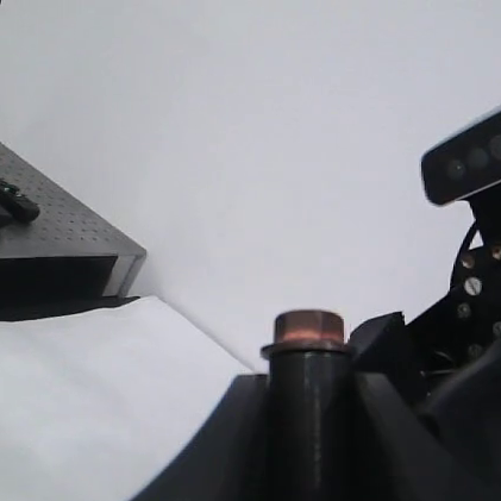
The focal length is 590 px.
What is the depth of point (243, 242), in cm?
85.6
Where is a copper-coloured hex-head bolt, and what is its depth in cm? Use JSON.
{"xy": [304, 324], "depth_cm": 11.5}
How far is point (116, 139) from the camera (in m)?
0.93
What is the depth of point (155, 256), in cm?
91.9
